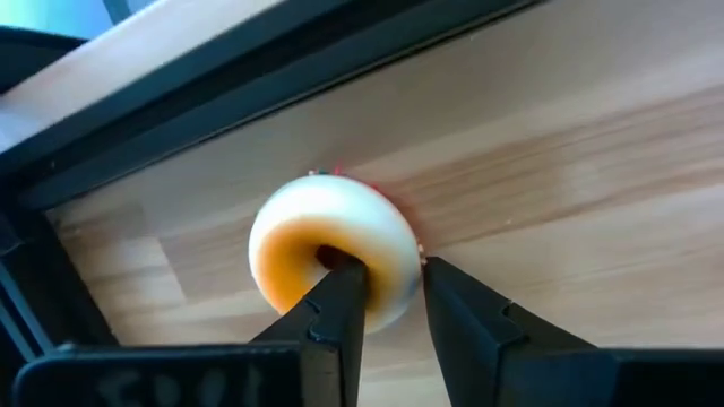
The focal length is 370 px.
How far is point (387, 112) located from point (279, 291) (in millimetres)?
72

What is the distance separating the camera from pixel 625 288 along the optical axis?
12.5cm

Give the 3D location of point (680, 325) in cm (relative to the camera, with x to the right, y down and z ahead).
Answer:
(10.7, 4.0, 12.3)

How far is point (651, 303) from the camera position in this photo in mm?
124

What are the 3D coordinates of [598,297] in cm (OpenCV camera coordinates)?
(8.2, 3.2, 12.8)

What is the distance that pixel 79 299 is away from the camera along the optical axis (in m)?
0.171

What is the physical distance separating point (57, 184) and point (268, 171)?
8.9cm

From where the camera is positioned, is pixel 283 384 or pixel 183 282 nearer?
pixel 283 384

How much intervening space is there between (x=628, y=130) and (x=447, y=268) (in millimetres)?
77

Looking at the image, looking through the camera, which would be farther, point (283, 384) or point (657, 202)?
point (657, 202)

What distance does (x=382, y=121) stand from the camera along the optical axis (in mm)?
132

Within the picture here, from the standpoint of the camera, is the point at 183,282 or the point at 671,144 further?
the point at 183,282

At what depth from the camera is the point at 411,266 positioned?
0.110 m

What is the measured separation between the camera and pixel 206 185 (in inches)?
6.04

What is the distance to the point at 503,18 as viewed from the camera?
11.5cm

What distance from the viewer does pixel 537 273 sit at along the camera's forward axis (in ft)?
0.429

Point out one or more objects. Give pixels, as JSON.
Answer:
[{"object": "small orange donut", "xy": [329, 251]}]

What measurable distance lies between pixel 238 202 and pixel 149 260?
2.24 inches
